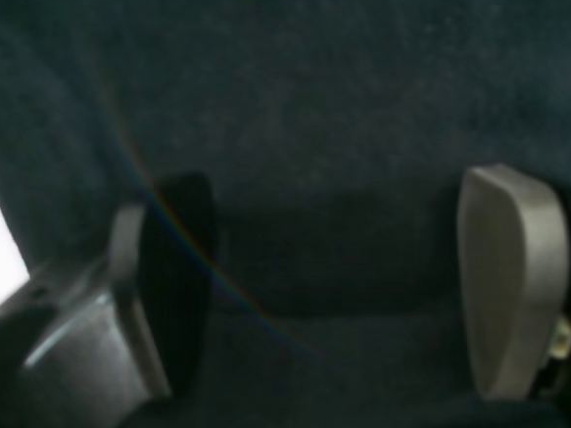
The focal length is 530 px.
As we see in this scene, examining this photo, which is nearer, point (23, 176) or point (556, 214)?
point (556, 214)

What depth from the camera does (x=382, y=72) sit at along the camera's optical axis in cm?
10.3

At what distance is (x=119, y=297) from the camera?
0.274 ft

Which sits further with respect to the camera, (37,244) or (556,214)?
(37,244)

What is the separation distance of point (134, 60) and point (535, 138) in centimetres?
8.1

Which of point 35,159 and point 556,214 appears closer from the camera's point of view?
point 556,214

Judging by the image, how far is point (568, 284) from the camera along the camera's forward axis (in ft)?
0.247

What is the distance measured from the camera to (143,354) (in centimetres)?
8.7

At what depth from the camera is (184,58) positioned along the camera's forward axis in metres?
0.107

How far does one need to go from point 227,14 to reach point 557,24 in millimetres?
64

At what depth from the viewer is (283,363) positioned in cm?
11.5

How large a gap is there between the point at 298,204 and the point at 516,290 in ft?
0.158

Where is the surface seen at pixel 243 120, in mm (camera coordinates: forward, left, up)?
(108, 8, 18)

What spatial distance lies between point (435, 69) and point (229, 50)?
0.040m

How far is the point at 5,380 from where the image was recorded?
6.8 centimetres

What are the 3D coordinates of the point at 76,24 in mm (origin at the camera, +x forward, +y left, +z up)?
(108, 39, 36)

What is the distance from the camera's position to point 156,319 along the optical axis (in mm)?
88

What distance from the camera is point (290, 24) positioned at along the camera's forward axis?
0.103 m

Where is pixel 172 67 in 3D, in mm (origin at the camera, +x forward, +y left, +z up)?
(108, 21, 28)

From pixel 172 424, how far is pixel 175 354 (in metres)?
0.033

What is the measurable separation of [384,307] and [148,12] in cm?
7.5
